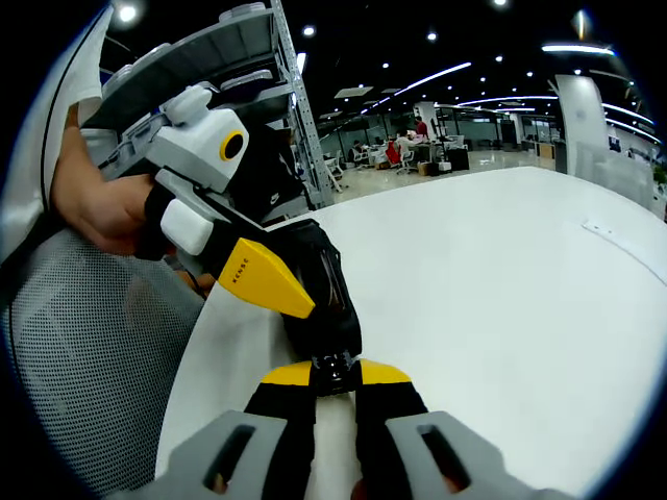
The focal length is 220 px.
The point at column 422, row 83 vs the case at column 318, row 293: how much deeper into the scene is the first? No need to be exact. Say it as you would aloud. Four hundred seven centimetres
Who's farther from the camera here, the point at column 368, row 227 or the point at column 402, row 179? The point at column 402, row 179
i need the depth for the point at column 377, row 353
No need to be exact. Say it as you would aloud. Fourteen centimetres
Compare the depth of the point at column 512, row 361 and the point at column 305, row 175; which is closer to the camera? The point at column 512, row 361
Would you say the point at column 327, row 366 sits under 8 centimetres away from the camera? No
